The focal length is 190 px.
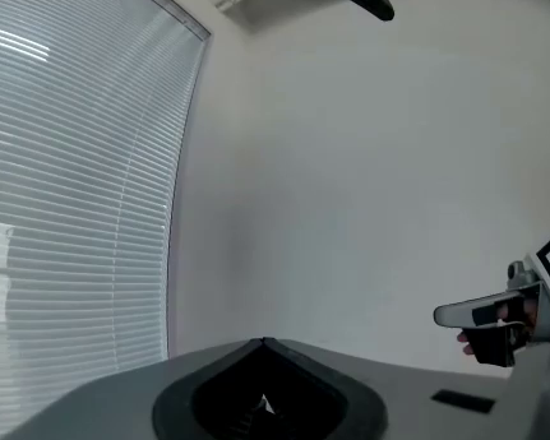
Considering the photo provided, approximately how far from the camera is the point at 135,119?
0.499 meters

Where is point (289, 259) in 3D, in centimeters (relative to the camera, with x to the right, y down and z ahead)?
(5.0, 13.7, 66.2)

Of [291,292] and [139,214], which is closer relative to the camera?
[139,214]

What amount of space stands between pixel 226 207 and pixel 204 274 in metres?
0.300

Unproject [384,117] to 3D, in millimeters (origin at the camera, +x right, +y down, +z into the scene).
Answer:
(390, -370, 621)

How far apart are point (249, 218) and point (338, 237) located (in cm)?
36.7

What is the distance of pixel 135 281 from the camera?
0.438 metres

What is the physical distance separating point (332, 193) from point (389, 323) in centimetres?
44.2

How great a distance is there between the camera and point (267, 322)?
2.081 ft

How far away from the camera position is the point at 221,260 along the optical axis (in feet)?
2.336

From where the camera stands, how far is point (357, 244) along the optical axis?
0.567 meters

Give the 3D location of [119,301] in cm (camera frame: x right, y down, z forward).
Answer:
(-41.1, 20.6, 38.4)

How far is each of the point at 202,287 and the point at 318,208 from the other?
1.587 feet

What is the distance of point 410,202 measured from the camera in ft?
1.727

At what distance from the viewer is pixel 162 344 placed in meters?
0.447

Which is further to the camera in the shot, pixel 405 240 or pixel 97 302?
pixel 405 240

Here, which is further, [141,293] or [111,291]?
[141,293]

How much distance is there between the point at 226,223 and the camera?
772 millimetres

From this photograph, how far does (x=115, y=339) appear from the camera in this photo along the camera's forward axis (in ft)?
1.125

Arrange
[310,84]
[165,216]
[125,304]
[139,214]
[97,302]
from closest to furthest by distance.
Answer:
[97,302], [125,304], [139,214], [165,216], [310,84]

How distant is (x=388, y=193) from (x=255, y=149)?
57.7 cm

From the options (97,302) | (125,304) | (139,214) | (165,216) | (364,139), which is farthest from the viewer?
(364,139)

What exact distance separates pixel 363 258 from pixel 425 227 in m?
0.205
